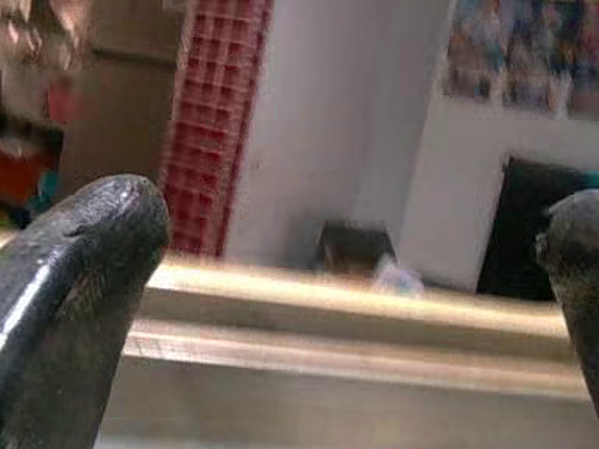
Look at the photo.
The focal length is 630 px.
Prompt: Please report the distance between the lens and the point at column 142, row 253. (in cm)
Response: 9.1 cm

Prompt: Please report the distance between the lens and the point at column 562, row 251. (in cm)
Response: 9.7 cm

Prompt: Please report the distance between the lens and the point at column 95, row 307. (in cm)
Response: 7.6 cm

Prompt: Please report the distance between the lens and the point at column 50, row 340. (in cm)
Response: 6.7 cm

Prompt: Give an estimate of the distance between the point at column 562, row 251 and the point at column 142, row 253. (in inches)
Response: 2.5 in

